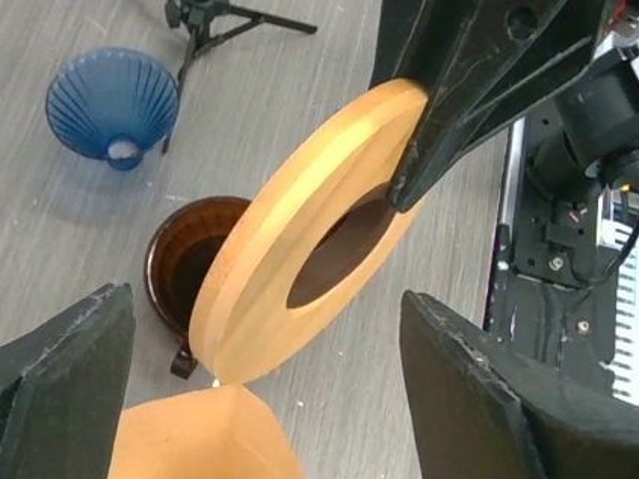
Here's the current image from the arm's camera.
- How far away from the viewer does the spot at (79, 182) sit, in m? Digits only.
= 0.518
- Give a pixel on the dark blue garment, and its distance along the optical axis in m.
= Not in the image.
